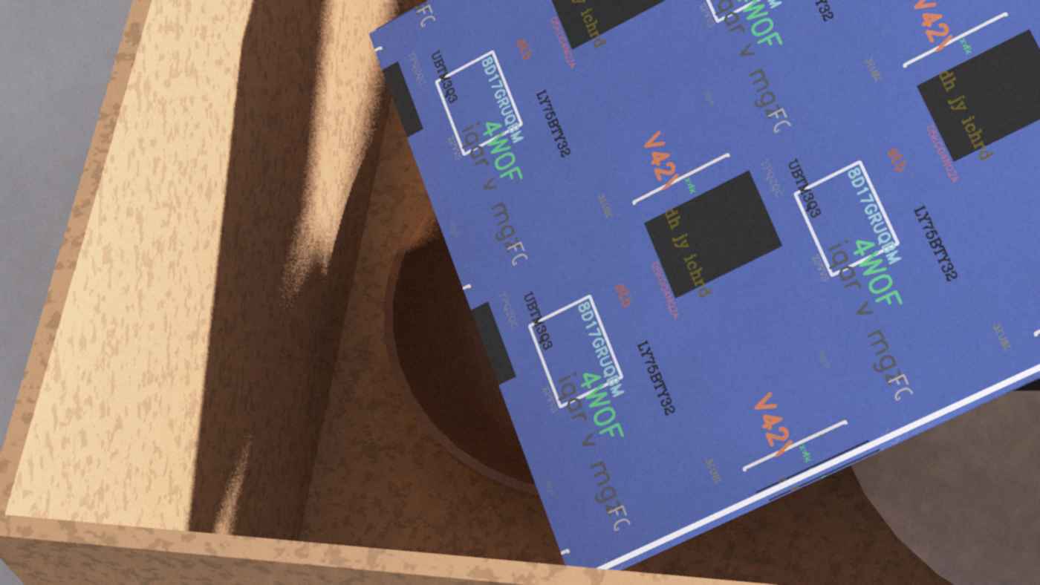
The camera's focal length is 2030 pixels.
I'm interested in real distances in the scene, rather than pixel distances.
spatial distance point [155, 479] to point [717, 286]: 16 centimetres
spatial distance point [362, 34] to point [1000, 415]: 25 centimetres
spatial distance point [379, 246] to point [1, 83]: 18 centimetres
distance camera to point [1, 83]: 79 centimetres
nearest pick (point [379, 246], point [155, 479]): point [155, 479]
point [1000, 415] depth from viewpoint: 65 centimetres
point [362, 34] to point [189, 21] depth separation: 17 centimetres
lens-to-point [717, 286] distance: 50 centimetres
